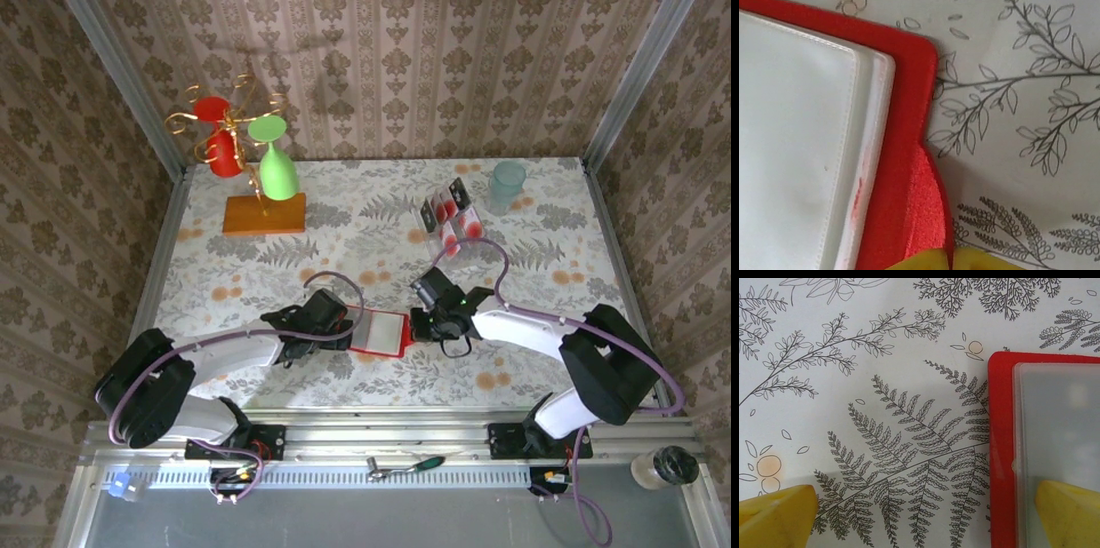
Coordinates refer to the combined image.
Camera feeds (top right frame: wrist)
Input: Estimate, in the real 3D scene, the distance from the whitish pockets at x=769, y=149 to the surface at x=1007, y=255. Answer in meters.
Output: Roughly 0.081 m.
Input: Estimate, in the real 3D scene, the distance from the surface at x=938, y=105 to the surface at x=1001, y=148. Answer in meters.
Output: Roughly 0.022 m.
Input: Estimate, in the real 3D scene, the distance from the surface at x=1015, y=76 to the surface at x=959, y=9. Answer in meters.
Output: Roughly 0.023 m.
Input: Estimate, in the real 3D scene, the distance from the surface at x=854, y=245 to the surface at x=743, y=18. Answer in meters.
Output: Roughly 0.079 m.
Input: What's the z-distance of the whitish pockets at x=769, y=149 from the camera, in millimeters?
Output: Looks like 131 mm.
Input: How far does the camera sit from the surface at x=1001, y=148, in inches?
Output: It's 4.3 in away.
